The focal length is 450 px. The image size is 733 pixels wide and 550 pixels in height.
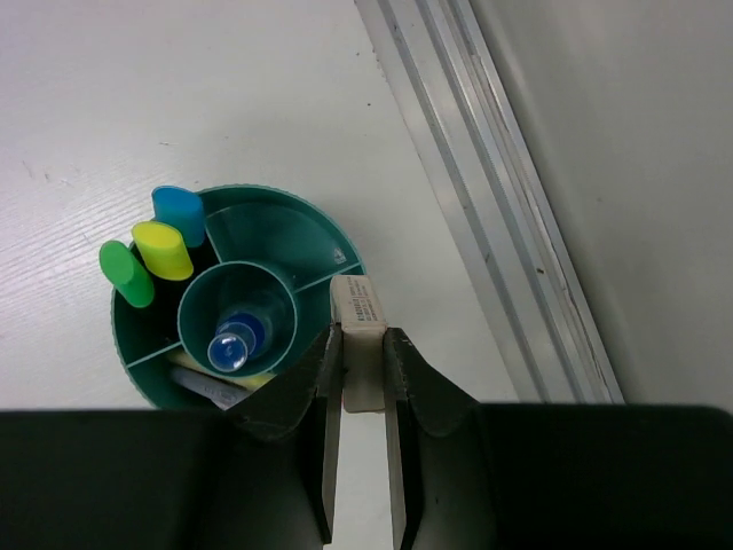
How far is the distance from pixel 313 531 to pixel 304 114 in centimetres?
32.3

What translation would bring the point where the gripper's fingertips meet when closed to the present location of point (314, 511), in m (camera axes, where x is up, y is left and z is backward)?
(-0.017, 0.008, 0.077)

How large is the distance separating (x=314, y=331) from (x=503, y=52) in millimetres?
299

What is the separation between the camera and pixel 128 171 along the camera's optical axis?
336mm

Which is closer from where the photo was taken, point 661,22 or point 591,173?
point 661,22

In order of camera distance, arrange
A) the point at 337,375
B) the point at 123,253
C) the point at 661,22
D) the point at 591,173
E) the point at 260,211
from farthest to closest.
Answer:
the point at 591,173
the point at 260,211
the point at 661,22
the point at 123,253
the point at 337,375

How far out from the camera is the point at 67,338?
1.103 feet

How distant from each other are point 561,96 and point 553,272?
14.6 centimetres

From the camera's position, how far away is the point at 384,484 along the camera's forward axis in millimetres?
369

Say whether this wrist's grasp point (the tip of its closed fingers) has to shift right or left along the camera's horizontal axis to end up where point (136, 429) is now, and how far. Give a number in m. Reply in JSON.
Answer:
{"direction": "left", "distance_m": 0.017}

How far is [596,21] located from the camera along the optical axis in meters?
0.290

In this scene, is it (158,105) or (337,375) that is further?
(158,105)

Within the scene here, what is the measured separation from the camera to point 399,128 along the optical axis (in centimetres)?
35.7

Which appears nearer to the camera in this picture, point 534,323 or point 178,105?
point 178,105

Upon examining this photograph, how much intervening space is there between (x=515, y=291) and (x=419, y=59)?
21.3 cm

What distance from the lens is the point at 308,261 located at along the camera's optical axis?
0.333 meters

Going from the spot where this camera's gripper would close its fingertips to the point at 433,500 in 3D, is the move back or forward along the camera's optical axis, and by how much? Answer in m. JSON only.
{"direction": "back", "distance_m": 0.093}

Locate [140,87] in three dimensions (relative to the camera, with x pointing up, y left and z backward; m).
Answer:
(0.139, 0.166, -0.334)

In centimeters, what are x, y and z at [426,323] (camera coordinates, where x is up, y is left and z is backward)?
(-4.1, -5.2, -36.6)

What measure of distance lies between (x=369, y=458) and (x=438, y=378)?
0.979ft

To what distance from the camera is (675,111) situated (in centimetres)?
26.5

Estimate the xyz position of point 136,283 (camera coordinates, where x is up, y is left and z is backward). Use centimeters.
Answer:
(-0.5, 11.3, -22.5)

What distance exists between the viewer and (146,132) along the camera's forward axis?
0.336 meters

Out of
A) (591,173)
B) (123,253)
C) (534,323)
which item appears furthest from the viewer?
(534,323)

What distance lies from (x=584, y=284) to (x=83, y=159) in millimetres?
436

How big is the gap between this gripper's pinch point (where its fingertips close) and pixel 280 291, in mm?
147

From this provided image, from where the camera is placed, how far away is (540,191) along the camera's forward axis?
401mm
